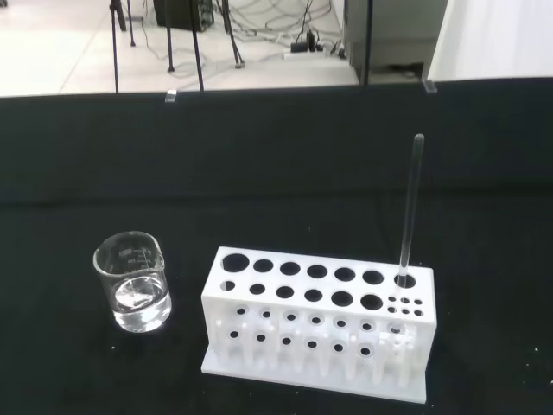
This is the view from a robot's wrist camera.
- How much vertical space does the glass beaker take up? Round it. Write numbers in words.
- four inches
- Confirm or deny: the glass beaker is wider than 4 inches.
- no
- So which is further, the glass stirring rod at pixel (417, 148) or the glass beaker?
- the glass beaker
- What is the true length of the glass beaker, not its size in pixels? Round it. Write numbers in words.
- four inches
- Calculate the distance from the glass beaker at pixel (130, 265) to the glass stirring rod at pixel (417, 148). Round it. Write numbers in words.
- thirteen inches
